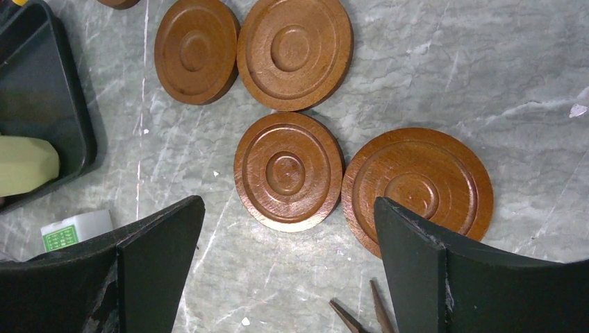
Checking: how far is pixel [399, 230] from my camera right now?
[1] 11.2 centimetres
[2] 7.6 centimetres
[3] 16.5 centimetres
1
Pixel [295, 282] to pixel [145, 303], how far?
[1] 11.1 centimetres
[2] 39.9 centimetres
[3] 5.9 centimetres
[4] 21.0 centimetres
4
How far is pixel [378, 174] from where the picture was taken?
[1] 51.7 centimetres
[2] 24.2 centimetres
[3] 35.3 centimetres
2
Can you tell if pixel [295, 282] is more than 13 centimetres away from the camera?
[1] Yes
[2] No
1
